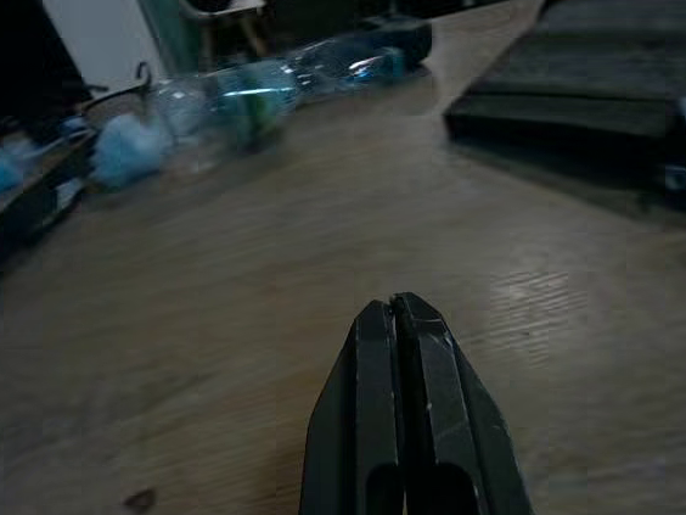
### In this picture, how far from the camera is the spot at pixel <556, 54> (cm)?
30.8cm.

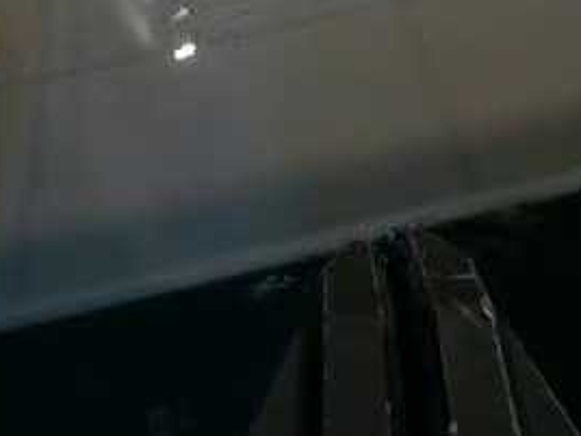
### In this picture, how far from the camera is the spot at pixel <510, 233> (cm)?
97.1cm.

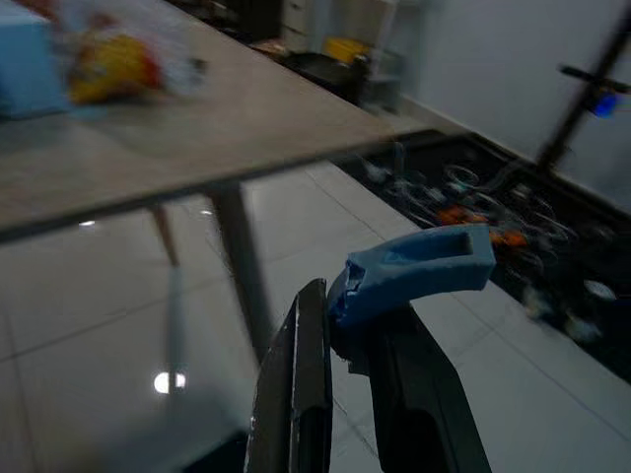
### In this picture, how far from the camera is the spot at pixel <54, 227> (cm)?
24.6cm.

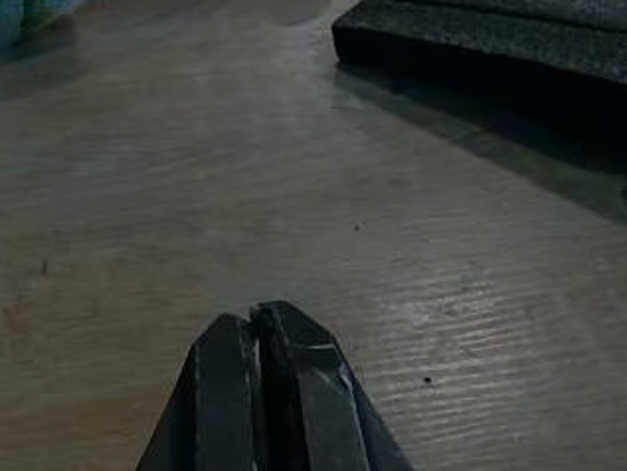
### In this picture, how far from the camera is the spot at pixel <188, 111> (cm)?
30.1cm.

